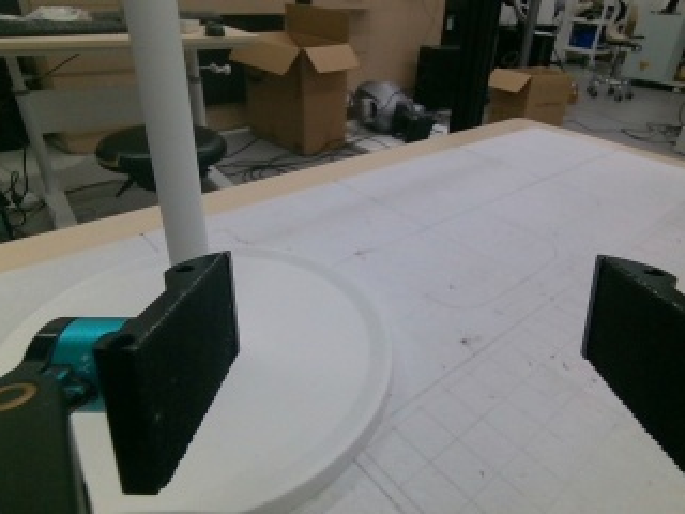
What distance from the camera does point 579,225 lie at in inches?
16.54

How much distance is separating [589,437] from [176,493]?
19.1cm

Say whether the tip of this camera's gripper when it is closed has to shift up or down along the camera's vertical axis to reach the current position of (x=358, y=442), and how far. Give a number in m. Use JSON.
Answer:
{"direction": "down", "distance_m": 0.077}

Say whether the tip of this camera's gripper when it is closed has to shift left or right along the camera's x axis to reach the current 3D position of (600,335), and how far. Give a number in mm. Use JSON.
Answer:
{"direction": "right", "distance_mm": 39}

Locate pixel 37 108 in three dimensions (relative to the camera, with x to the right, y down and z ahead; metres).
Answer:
(-1.059, -0.518, 1.661)

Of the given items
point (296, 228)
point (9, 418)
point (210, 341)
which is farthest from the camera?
point (296, 228)

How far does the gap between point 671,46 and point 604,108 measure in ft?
4.067

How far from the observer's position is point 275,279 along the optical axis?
31.5 cm

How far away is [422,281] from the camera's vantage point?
1.102 ft

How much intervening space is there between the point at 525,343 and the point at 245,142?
249.8cm

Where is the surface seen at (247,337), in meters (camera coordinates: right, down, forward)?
(-0.053, 0.045, 0.265)

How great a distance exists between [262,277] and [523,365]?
174 millimetres

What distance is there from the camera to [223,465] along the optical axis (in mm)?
197

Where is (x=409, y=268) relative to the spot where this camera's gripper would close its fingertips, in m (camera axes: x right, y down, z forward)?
(0.036, 0.001, 0.235)

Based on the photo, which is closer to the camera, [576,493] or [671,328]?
[671,328]

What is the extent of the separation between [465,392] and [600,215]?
291mm

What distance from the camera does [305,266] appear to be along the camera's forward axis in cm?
32.9

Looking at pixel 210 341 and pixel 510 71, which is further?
pixel 510 71

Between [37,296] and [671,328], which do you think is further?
[37,296]

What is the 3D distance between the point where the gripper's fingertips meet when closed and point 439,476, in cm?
13.2

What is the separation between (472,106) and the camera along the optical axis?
1.527 metres

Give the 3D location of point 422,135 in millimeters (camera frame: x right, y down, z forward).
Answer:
(443, -664, 2533)

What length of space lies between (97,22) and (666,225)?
1.690 metres

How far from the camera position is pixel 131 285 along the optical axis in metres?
0.302

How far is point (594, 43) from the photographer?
14.957 ft

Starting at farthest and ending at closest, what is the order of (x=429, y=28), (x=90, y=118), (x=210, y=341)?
(x=429, y=28) → (x=90, y=118) → (x=210, y=341)

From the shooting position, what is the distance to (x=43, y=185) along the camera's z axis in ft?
5.928
